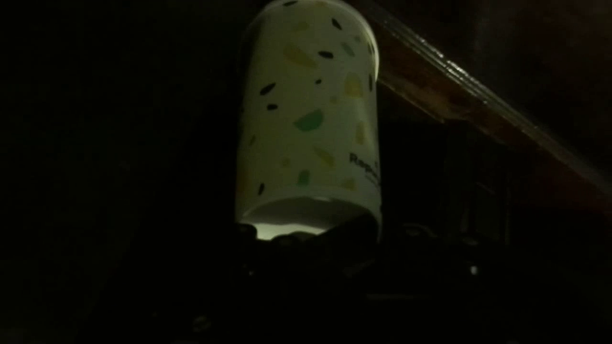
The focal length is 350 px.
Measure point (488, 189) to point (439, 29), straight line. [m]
0.10 m.
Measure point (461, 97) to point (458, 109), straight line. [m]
0.01 m.
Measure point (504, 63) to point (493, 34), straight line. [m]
0.02 m.
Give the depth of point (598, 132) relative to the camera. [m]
0.22 m.
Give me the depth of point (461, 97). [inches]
9 in.
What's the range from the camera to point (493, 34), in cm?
19 cm.
